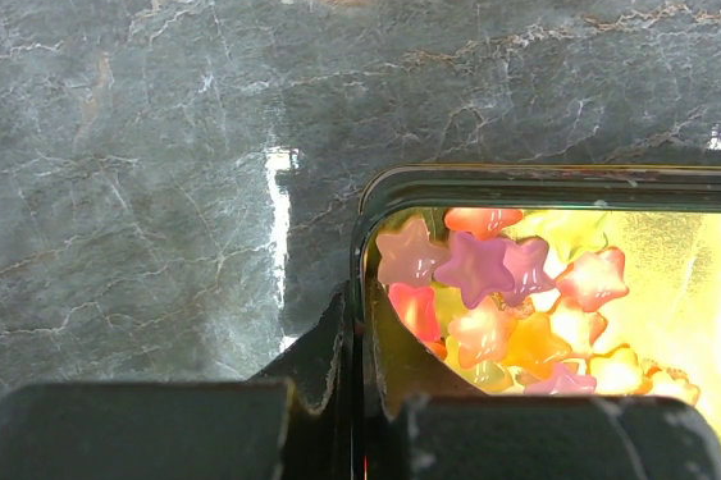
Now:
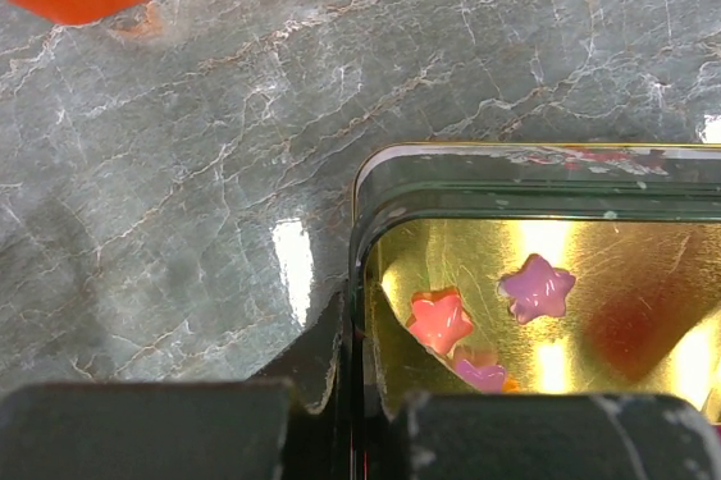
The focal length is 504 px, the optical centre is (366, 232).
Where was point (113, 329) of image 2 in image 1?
[219, 355]
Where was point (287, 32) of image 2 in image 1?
[528, 40]
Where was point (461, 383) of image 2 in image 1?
on the gripper
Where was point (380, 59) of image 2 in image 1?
[631, 101]
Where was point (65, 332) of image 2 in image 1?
[159, 347]
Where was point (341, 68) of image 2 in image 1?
[580, 101]
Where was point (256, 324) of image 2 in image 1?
hidden
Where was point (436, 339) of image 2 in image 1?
hidden
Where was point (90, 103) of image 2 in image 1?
[249, 74]
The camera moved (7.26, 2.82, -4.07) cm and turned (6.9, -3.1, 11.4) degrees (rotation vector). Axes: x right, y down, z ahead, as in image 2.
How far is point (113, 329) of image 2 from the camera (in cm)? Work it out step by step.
Same point in image 1: (219, 355)
Lens distortion: small
Corrected for the turn = (219, 355) rotated by (-6.9, 3.1, -11.4) degrees = (277, 444)
Disparity in x = 277 - 113 = 164 px
Pixels from centre = 277 - 366 = -89 px
Depth = (focal length · move right - pixels from centre · move ahead) / disparity = (504 · 7.26 - (-89) · (-4.07)) / 164 = (3659.04 - 362.23) / 164 = 3296.81 / 164 = 20.1 cm
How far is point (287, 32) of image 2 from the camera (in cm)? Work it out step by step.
Same point in image 1: (528, 40)
Lens distortion: small
Corrected for the turn = (528, 40) rotated by (-6.9, 3.1, -11.4) degrees = (517, 74)
Disparity in x = 517 - 287 = 230 px
Pixels from centre = 517 - 366 = 151 px
Depth = (focal length · move right - pixels from centre · move ahead) / disparity = (504 · 7.26 - 151 · (-4.07)) / 230 = (3659.04 - (-614.57)) / 230 = 4273.61 / 230 = 18.6 cm
